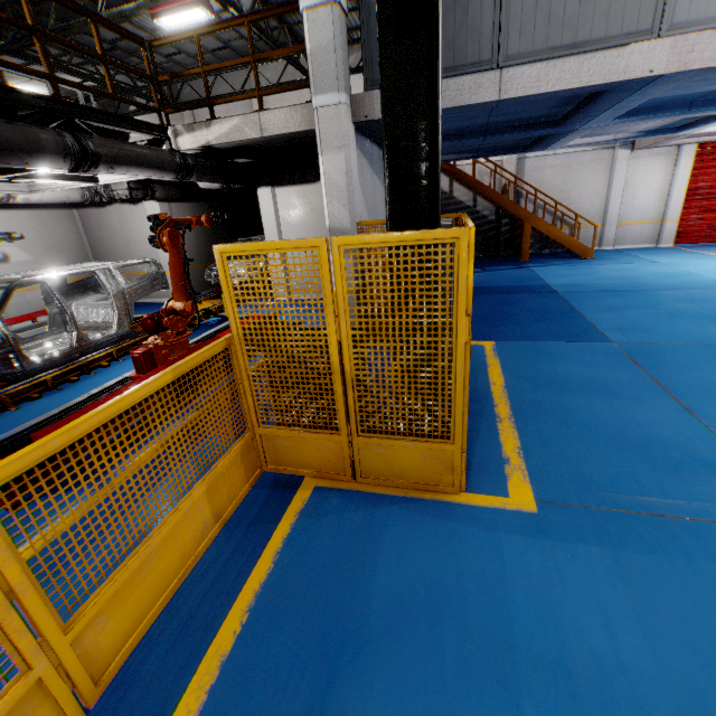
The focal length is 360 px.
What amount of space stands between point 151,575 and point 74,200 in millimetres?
10691

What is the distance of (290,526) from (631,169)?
1879 centimetres

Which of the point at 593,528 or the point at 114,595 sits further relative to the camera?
the point at 593,528

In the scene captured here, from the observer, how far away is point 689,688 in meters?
1.84

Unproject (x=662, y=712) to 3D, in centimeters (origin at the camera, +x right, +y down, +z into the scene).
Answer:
(151, 175, 177)

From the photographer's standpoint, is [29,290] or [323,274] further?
[29,290]

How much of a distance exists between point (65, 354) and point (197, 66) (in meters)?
16.8

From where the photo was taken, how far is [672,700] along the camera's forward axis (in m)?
1.80

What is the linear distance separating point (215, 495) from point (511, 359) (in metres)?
4.75

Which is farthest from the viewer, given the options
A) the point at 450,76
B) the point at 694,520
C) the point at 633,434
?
the point at 450,76

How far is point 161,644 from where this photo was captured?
2.24 meters

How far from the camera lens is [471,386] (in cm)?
506

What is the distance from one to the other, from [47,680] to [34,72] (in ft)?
22.0

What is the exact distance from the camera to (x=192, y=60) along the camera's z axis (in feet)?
52.1

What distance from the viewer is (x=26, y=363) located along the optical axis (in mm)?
5617

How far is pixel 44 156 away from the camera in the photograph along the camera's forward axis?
4359mm

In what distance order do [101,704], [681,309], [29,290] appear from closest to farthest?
[101,704], [681,309], [29,290]

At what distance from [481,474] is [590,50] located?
19.6ft

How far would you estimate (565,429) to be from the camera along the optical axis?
3.96 m

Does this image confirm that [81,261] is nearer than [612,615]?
No

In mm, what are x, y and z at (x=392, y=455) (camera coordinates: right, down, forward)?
(310, 890, 3254)

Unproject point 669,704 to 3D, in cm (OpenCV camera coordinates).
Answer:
(156, 174, 179)

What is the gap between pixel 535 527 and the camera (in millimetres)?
2816
